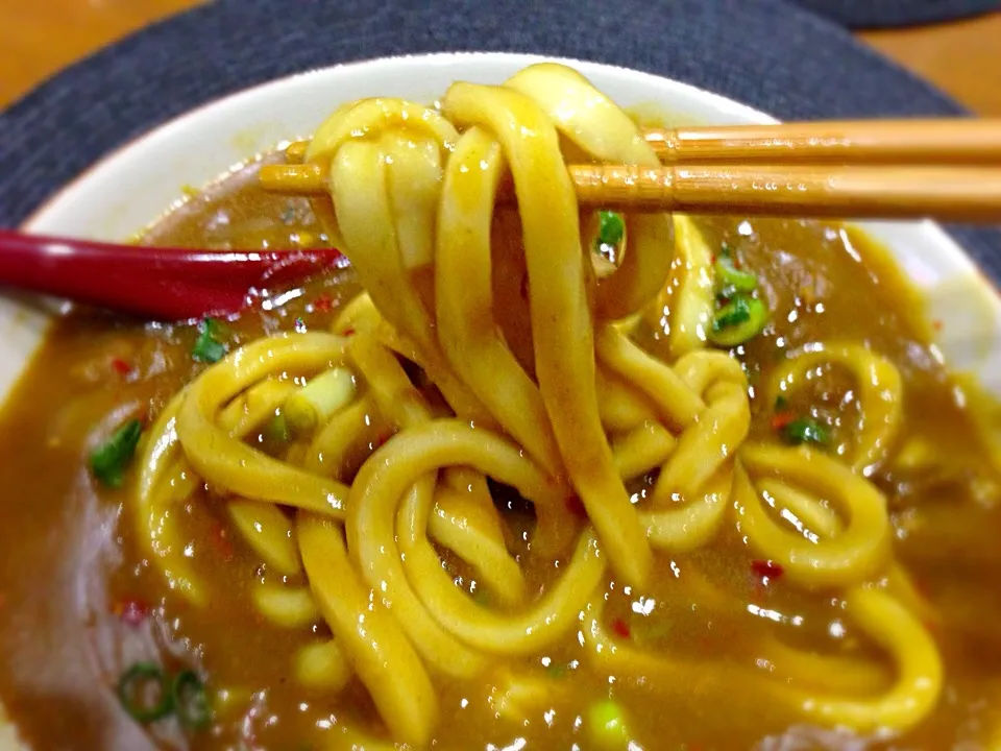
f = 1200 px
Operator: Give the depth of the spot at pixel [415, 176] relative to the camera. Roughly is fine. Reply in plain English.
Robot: It's about 0.17 m away.
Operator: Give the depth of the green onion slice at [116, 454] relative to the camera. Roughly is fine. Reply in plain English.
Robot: It's about 0.21 m away.
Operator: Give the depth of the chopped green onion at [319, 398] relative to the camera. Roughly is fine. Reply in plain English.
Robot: It's about 0.21 m away.
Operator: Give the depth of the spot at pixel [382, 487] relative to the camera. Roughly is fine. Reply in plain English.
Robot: It's about 0.19 m away.
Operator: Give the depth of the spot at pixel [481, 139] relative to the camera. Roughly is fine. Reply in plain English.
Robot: It's about 0.17 m away.
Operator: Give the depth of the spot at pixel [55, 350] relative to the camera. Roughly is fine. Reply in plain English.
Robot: It's about 0.22 m away.
